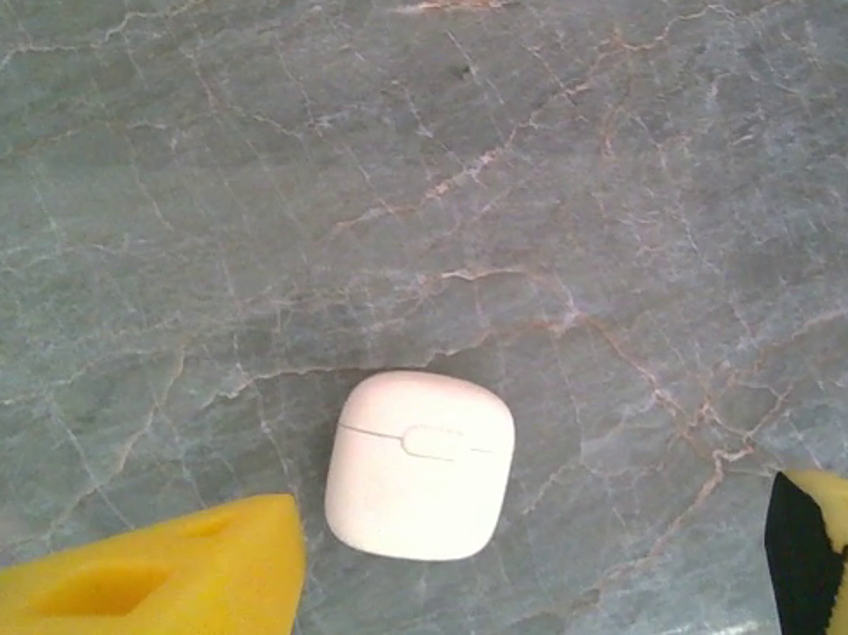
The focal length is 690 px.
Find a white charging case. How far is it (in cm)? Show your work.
Position in the image: (420, 460)
Edge pixels: (403, 557), (436, 374)
Size in the image = √((436 − 403)² + (557 − 374)²) = 186 px
Actual size ≈ 4.5 cm
Depth = focal length × actual size ÷ size in the image = 690 × 4.5 ÷ 186 = 16.7 cm
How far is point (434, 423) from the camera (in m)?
0.17
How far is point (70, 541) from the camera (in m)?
0.16
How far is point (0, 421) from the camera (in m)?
0.16
